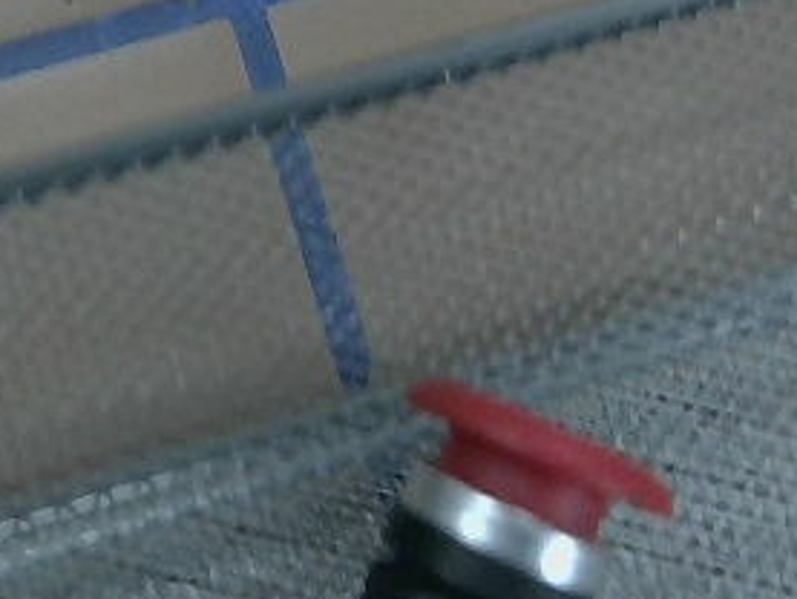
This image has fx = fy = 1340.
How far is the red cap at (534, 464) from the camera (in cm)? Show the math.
Real span ≈ 1.9 cm
Edges: (515, 506), (553, 425)
Span in pixels = √((553 − 515)² + (506 − 425)²) = 89 px
Distance = focal length × real span ÷ span in pixels = 1340 × 1.9 ÷ 89 = 28.6 cm
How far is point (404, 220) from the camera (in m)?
0.364
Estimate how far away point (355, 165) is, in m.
0.365
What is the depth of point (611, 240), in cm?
36.8
